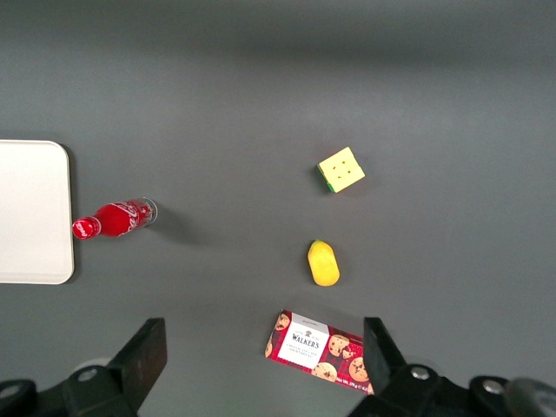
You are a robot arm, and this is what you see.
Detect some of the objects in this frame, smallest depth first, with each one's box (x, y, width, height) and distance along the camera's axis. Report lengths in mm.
1. red soda bottle: [73, 198, 84, 42], 493 mm
2. yellow sponge: [318, 147, 47, 46], 555 mm
3. yellow lemon: [308, 240, 32, 46], 584 mm
4. red cookie box: [265, 309, 109, 85], 608 mm
5. white tray: [0, 140, 74, 144], 627 mm

